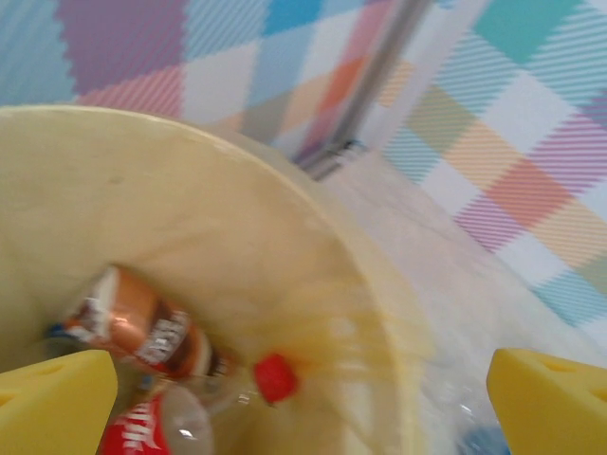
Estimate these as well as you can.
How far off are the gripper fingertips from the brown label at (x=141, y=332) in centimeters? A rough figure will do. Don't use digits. Twenty-two centimetres.
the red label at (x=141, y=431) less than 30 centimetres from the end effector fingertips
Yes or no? Yes.
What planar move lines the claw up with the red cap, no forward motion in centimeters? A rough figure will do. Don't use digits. Left by two centimetres, down by twelve centimetres.
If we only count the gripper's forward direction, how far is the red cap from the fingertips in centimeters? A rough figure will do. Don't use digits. Eleven centimetres.
